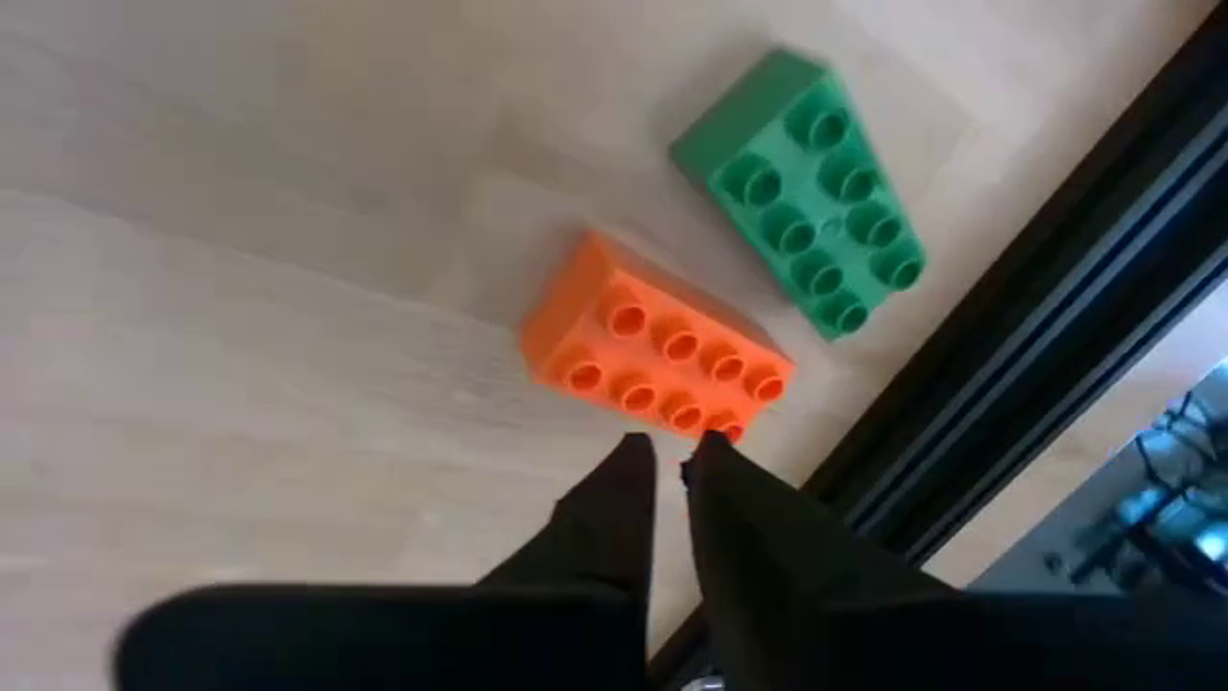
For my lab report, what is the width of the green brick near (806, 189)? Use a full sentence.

The width across the green brick near (806, 189) works out to 3.1 cm.

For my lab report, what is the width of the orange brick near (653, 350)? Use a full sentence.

The width across the orange brick near (653, 350) works out to 3.2 cm.

